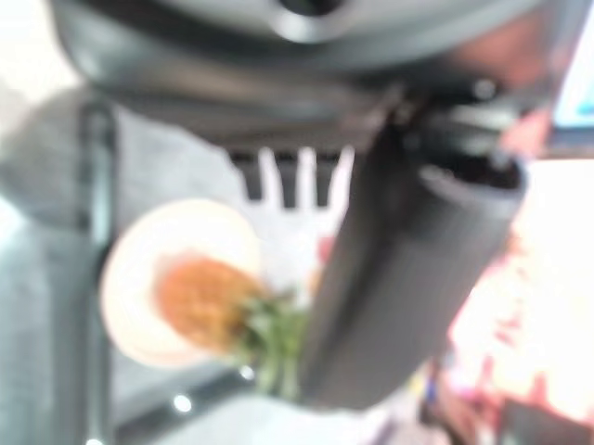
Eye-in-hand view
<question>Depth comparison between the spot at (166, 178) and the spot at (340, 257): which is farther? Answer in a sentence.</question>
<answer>Comparing how far the spot at (166, 178) and the spot at (340, 257) are from the camera, the farther is the spot at (166, 178).</answer>
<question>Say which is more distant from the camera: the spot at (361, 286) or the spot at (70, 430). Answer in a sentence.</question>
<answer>When the spot at (361, 286) and the spot at (70, 430) are compared by camera distance, the farther is the spot at (70, 430).</answer>
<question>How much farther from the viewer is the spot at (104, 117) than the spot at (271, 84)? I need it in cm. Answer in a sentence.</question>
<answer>The additional distance from the camera to the spot at (104, 117), beyond the spot at (271, 84), is 18.3 centimeters.</answer>
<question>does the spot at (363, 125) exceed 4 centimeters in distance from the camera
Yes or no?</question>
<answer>Yes</answer>
